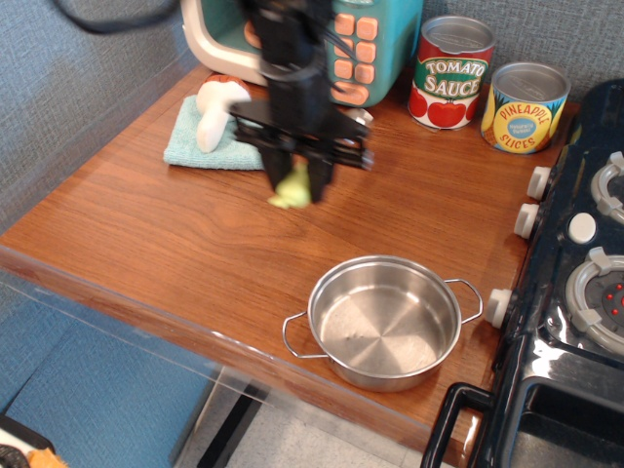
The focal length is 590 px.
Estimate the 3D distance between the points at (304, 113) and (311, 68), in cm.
3.2
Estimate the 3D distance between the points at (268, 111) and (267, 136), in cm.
1.7
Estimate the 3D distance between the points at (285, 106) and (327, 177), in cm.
6.0
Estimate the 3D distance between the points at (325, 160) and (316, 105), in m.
0.037
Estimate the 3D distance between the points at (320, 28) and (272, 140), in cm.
9.4
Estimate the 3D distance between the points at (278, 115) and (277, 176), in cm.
5.5
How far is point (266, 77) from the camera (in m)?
0.360
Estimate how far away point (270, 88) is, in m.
0.376
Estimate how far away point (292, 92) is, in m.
0.371
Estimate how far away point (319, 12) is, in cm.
34.0
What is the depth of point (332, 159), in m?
0.409
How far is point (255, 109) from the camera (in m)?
0.412
